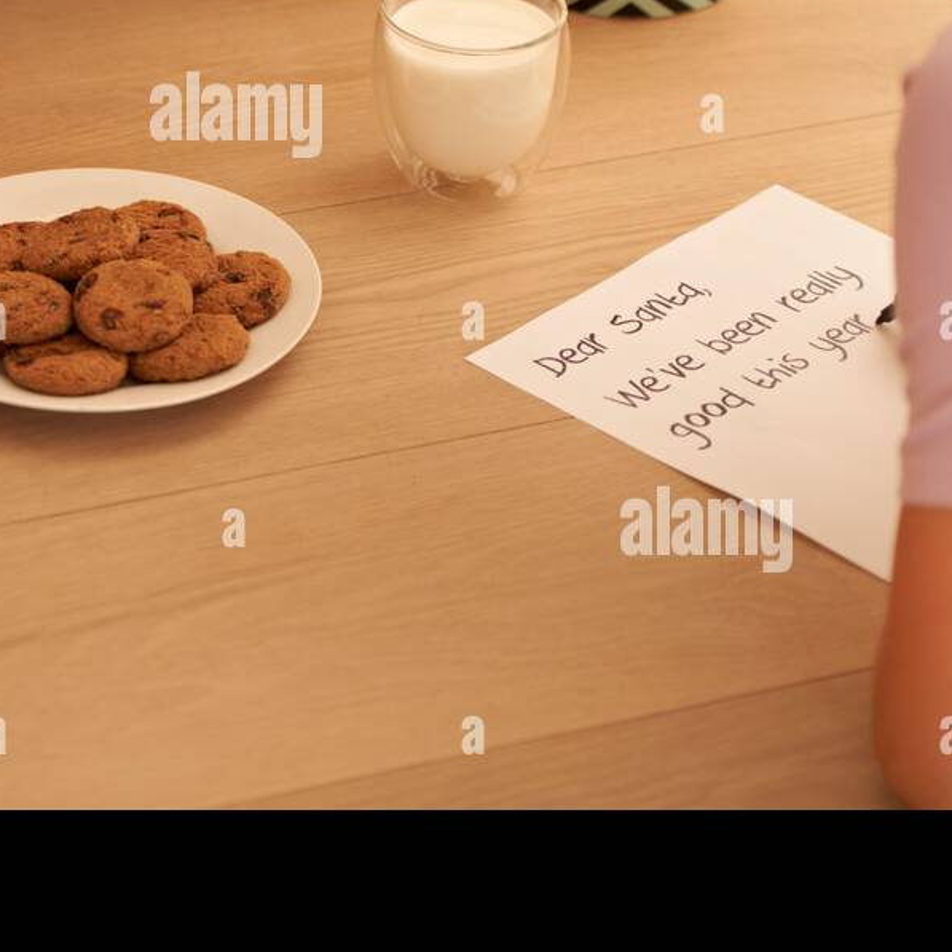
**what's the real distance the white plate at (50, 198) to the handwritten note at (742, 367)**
approximately 0.32 m

